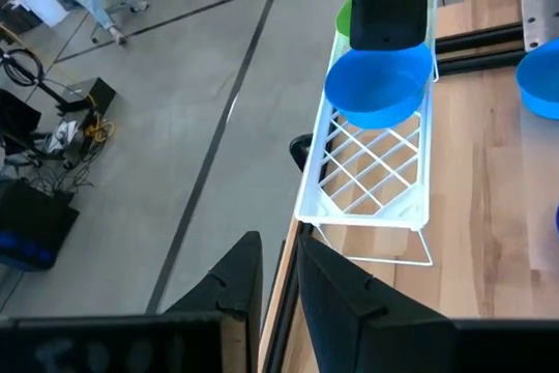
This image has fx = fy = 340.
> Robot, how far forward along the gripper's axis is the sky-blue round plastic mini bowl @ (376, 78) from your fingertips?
34.0 centimetres
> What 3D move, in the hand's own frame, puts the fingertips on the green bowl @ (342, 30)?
right 11.3 centimetres, up 10.5 centimetres, forward 41.1 centimetres
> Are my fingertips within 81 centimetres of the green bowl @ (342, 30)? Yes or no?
yes
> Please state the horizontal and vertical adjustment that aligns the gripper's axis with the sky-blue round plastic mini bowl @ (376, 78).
right 14.3 centimetres, up 4.4 centimetres
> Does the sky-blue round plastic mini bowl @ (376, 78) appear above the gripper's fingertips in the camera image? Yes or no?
yes
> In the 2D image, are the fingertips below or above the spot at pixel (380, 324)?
above
